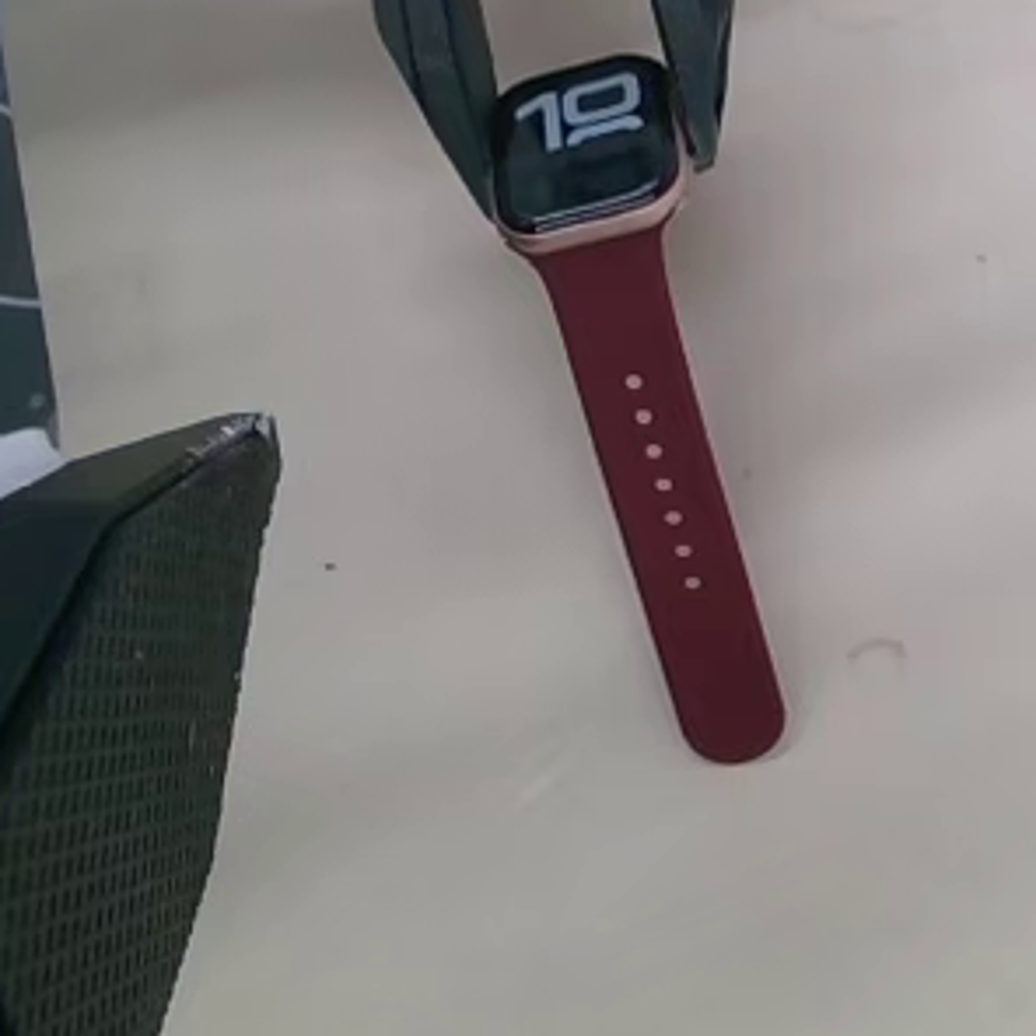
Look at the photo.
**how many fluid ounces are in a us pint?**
16 fluid ounces

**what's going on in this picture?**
a smartwatch with a dark red strap is on a pale surface between two dark jaws, with a dark textured pointed piece at the lower left.

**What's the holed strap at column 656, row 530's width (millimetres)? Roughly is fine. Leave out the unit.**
19

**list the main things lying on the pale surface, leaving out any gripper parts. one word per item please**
smartwatch

